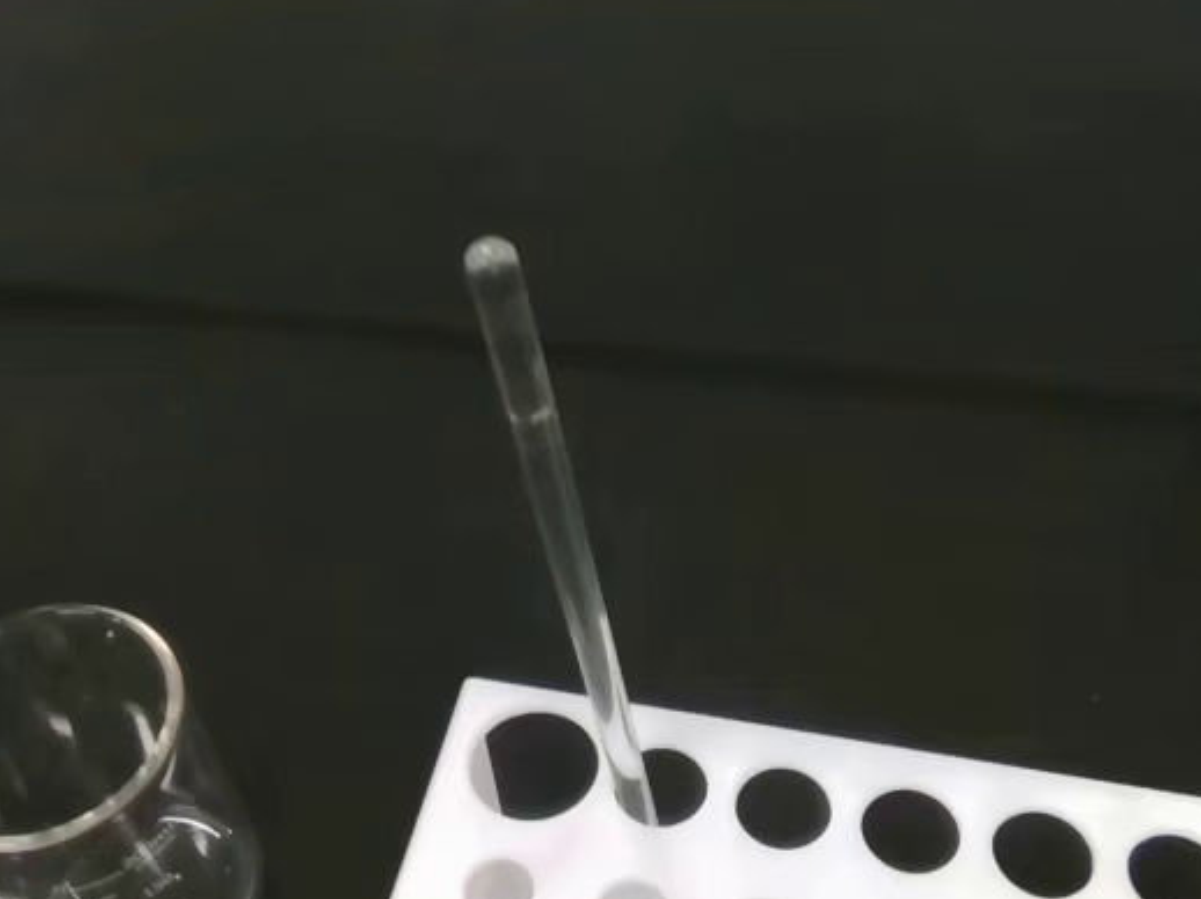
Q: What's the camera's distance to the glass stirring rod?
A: 208 mm
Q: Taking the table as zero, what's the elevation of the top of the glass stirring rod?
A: 246 mm
